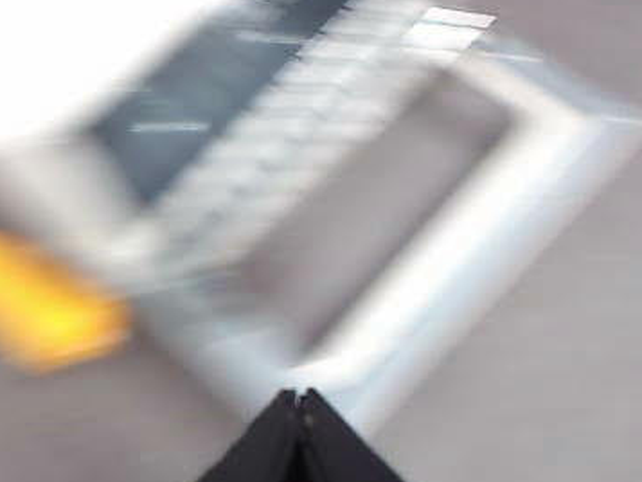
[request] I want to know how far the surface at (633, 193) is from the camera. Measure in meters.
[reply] 0.538
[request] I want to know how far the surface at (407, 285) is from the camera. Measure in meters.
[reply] 0.487
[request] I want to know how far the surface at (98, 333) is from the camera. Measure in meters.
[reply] 0.500
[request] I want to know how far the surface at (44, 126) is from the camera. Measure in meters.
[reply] 0.367
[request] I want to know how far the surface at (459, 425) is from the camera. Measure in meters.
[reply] 0.488
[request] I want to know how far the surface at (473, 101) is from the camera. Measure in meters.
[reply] 0.569
